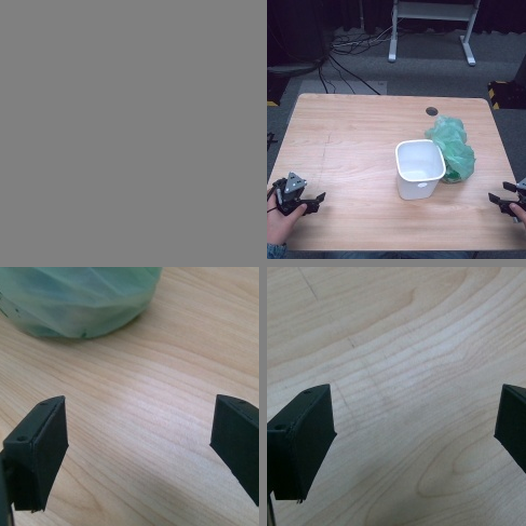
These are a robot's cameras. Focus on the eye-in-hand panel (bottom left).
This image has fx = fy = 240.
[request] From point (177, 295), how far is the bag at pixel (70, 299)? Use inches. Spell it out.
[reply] Five inches.
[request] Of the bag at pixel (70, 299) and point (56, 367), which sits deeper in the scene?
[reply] Point (56, 367).
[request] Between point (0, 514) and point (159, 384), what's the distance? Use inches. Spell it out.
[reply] Five inches.
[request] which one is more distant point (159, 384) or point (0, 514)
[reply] Point (159, 384).
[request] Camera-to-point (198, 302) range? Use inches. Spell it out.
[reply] Nine inches.
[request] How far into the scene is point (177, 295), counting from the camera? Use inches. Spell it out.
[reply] Nine inches.
